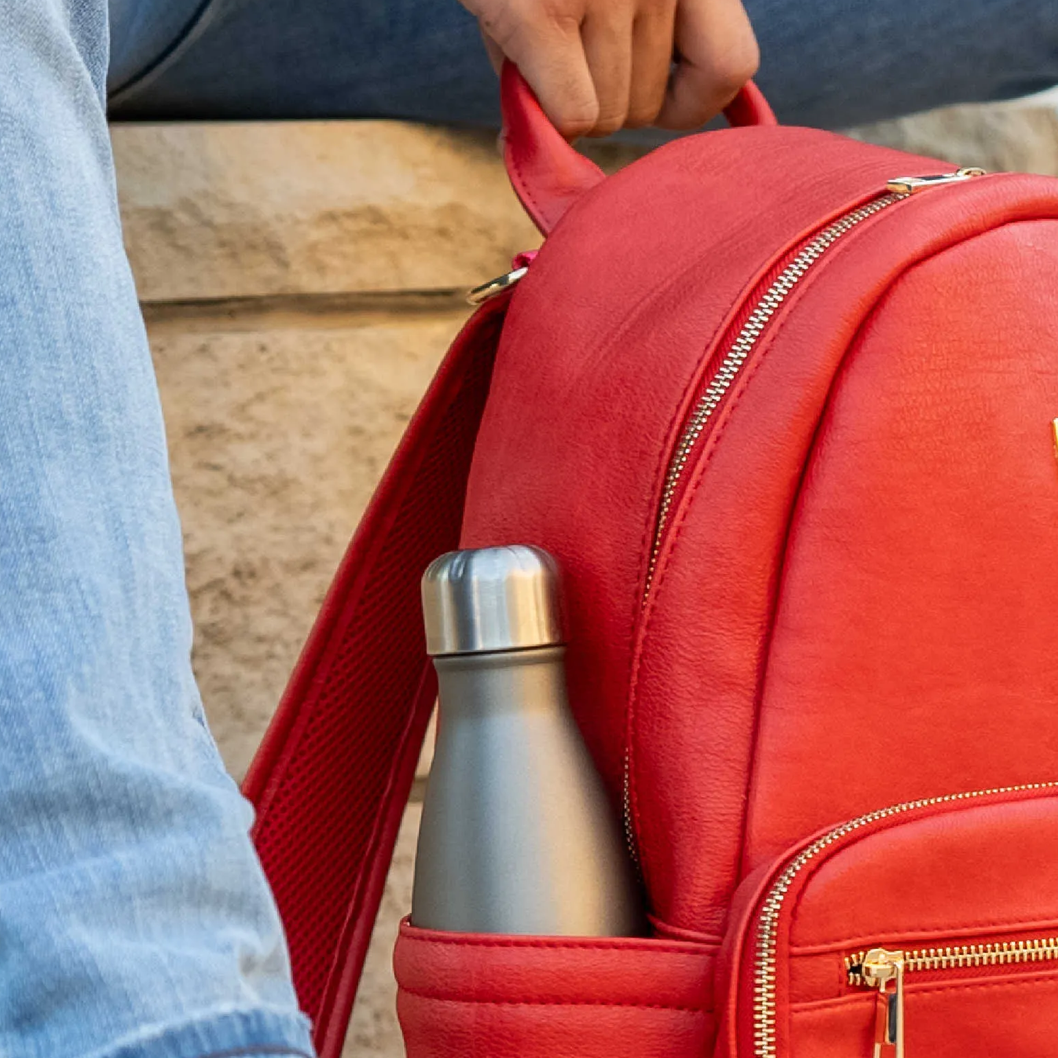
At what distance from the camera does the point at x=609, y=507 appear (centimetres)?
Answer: 101.0 centimetres
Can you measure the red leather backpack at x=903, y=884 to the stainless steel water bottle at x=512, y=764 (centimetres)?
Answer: 13.1 centimetres
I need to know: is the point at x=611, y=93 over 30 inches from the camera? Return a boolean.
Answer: true
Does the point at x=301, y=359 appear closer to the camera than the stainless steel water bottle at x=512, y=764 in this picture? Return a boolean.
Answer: false
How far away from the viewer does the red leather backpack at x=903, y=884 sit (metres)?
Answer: 0.961 metres
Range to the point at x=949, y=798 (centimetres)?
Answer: 98.3 centimetres
